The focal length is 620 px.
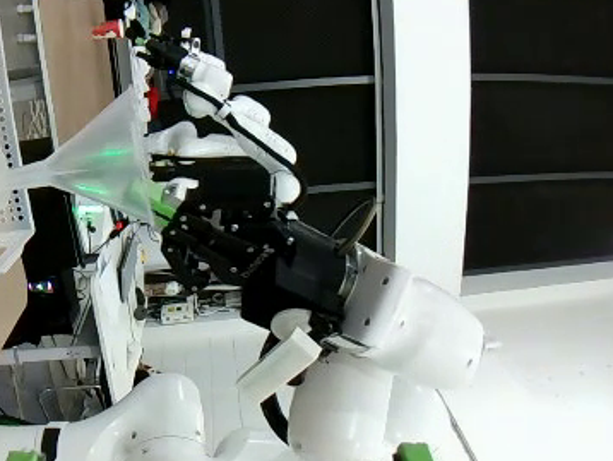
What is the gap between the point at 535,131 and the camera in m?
5.044

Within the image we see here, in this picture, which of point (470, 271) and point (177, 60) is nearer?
point (177, 60)

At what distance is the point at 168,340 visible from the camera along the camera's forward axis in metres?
4.758

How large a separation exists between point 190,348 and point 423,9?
3.159m

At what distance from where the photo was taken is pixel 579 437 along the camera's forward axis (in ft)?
12.016

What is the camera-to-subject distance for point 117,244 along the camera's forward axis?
225.0cm

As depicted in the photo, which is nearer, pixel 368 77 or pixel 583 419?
pixel 583 419

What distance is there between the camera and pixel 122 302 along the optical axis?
2229 millimetres

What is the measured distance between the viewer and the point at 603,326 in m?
4.881

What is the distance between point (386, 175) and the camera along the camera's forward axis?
16.557ft

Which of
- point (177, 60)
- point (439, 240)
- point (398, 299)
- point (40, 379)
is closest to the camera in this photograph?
point (398, 299)

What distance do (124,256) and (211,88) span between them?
773 millimetres

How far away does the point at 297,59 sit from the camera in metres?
4.723

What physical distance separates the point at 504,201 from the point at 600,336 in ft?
4.626

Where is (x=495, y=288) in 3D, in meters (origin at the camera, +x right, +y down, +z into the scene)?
(1.726, 0.497, 5.445)

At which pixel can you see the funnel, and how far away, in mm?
(95, 165), 407 mm

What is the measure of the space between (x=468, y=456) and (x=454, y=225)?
2175 mm

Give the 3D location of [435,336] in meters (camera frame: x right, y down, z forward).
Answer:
(0.112, 0.089, 0.520)
